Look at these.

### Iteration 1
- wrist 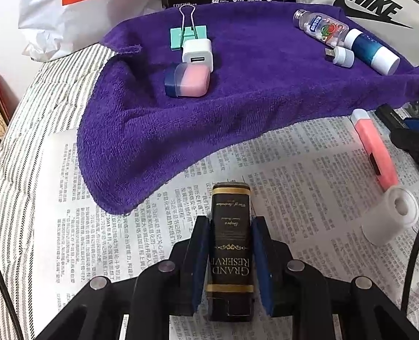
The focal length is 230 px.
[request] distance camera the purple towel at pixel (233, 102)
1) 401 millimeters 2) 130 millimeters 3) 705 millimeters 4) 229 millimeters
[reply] 2

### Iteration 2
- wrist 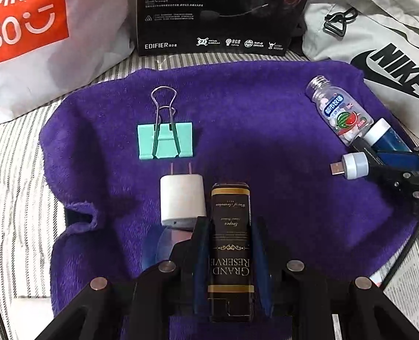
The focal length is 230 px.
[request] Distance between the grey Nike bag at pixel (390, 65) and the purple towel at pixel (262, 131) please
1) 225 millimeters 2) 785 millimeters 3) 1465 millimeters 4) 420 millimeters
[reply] 1
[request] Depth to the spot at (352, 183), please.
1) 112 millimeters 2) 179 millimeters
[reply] 2
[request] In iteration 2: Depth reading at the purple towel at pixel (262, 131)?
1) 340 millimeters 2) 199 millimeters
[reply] 2
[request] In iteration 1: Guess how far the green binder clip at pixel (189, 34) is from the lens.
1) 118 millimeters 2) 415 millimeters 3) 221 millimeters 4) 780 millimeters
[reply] 3

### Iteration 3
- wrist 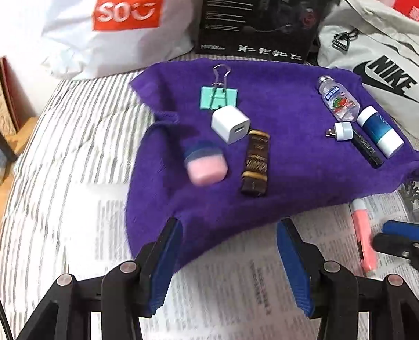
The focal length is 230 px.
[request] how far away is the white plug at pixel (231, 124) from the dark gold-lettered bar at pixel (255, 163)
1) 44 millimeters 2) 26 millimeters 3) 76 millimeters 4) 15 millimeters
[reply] 1
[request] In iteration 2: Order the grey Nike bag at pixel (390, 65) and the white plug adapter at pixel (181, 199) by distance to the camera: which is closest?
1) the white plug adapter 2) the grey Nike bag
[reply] 1
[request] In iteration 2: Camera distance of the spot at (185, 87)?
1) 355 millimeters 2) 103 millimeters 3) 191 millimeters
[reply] 3
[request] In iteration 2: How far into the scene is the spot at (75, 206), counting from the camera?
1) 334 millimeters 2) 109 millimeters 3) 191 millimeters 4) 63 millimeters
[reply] 2
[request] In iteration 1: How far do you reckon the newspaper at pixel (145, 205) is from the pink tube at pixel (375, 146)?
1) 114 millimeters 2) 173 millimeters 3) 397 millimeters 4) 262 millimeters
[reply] 2
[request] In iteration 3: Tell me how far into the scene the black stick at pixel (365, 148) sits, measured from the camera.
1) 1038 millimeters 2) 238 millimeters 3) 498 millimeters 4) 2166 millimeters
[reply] 2
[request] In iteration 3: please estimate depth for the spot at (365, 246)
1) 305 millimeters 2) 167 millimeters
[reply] 2
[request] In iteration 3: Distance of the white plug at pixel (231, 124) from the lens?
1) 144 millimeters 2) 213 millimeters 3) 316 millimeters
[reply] 2
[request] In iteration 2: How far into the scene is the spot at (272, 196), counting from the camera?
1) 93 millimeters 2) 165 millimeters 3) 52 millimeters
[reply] 2
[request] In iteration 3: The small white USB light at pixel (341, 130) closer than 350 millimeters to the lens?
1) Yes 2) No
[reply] 1
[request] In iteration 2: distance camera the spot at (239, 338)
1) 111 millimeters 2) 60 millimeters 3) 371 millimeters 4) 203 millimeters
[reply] 1
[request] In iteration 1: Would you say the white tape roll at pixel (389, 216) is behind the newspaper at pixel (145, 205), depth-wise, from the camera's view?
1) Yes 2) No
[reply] 2
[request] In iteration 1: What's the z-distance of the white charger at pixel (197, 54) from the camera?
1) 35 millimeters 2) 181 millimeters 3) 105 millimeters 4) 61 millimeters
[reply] 2
